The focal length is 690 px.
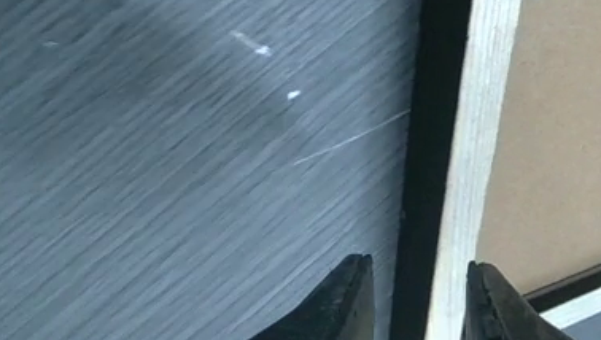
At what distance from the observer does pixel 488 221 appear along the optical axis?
21.4 cm

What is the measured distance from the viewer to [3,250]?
0.16 m

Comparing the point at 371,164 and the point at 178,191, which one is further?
the point at 371,164

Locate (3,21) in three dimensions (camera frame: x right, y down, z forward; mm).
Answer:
(-53, -27, 137)

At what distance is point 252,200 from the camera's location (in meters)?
0.18

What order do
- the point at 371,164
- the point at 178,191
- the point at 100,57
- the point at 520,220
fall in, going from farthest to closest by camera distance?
the point at 520,220 > the point at 371,164 > the point at 178,191 > the point at 100,57

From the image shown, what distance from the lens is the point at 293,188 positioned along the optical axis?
185 mm

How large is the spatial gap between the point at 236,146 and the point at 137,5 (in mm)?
41

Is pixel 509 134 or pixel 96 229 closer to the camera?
pixel 96 229

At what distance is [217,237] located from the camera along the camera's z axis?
0.597 feet

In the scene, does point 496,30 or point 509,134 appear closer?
point 496,30

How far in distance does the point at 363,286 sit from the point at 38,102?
0.241 ft

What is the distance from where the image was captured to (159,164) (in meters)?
0.17

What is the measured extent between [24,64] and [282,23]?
0.172 feet

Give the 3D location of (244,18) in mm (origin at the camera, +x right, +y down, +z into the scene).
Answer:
(-11, -33, 155)

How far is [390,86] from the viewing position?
0.593ft

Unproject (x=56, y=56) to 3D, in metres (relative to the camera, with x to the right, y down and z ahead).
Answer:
(-0.046, -0.022, 0.143)

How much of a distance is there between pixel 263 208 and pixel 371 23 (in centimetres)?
5.5

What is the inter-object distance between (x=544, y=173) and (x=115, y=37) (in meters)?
0.14

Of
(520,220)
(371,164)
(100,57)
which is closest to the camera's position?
(100,57)

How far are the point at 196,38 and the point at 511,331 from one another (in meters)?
0.09

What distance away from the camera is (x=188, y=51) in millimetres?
153

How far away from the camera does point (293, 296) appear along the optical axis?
0.20 m
